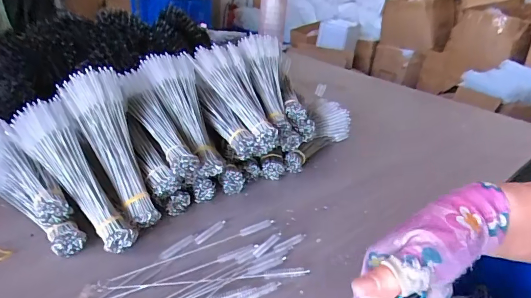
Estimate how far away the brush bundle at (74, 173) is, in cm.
50.7
